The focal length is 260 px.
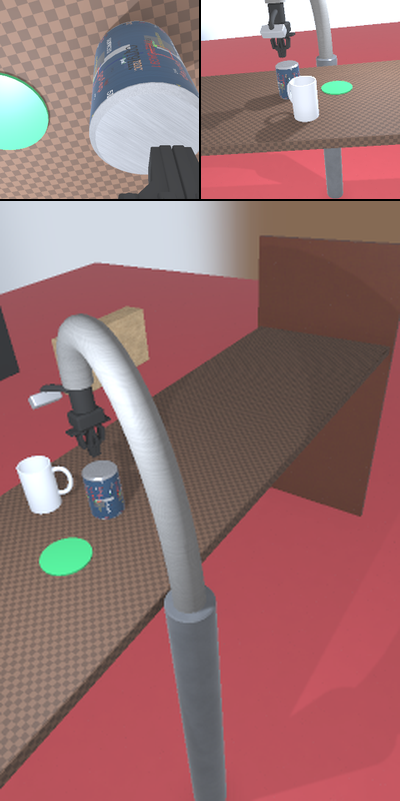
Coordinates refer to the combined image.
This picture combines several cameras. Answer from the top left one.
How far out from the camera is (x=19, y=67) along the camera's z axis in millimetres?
259

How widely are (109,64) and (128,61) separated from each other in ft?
0.055

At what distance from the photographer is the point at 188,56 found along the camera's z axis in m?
0.248

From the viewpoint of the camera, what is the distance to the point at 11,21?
0.233 meters

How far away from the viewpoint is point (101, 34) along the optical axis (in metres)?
0.238

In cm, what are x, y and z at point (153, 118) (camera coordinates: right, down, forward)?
(3.1, 1.1, 15.1)

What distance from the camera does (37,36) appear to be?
240 millimetres

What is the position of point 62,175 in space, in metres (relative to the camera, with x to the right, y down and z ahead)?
(-0.048, 0.099, 0.349)

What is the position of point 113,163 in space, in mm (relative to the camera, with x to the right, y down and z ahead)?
(9, 42, 173)

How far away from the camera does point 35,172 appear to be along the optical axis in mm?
347

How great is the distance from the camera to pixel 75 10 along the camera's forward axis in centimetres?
22.6

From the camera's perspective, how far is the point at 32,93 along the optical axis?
27.1cm

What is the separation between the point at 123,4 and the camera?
222 millimetres
